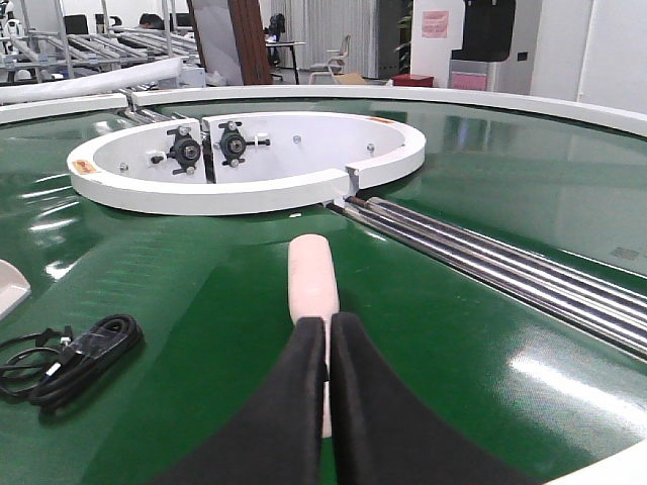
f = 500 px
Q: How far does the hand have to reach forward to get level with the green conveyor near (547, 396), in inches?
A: 7.3 inches
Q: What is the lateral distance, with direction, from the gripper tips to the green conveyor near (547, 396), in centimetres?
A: 15.8 centimetres to the right
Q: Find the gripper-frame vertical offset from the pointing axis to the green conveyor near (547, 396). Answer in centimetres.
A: 16.9 centimetres down
